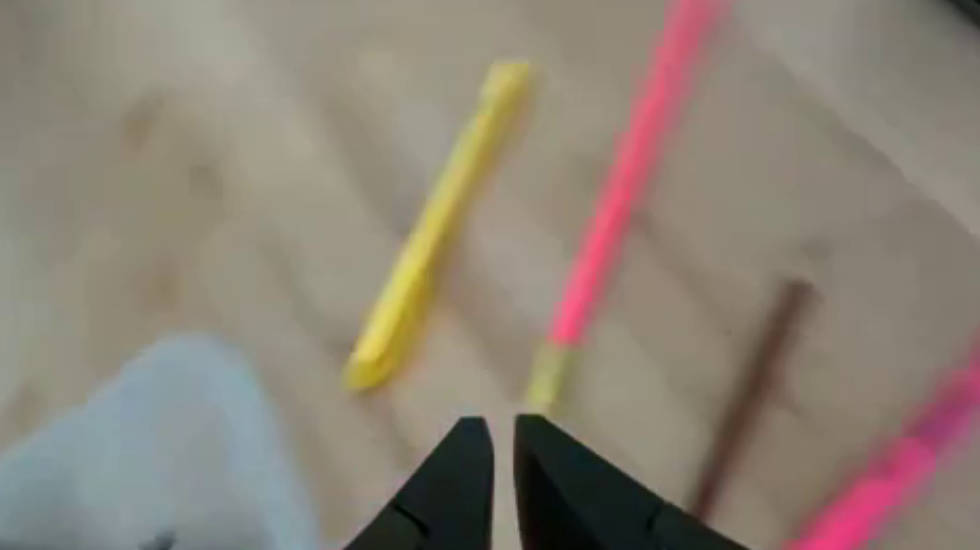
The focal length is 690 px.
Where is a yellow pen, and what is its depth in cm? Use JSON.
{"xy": [429, 228], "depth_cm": 24.4}
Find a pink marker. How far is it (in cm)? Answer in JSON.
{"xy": [925, 449], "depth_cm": 18.2}
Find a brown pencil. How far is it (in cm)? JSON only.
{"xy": [743, 406], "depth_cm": 20.1}
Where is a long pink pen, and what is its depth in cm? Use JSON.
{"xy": [628, 164], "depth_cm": 22.5}
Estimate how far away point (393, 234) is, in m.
0.26
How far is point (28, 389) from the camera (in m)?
0.32
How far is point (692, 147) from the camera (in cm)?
21.8
